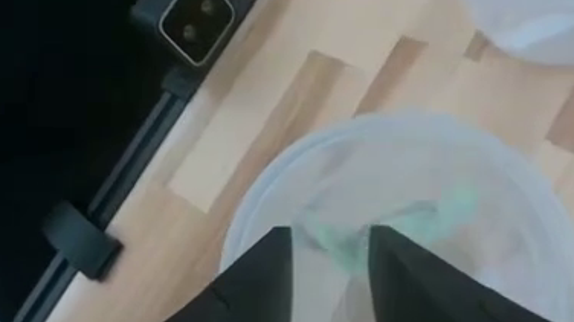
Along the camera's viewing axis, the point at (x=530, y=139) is 9.0 in out.
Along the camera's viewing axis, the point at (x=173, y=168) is 11.4 in out.
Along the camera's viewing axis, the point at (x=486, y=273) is 5.8 in out.
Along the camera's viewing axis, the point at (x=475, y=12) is 9.7 in out.
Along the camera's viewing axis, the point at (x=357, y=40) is 10.9 in out.
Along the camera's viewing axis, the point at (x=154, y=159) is 11.7 in out.
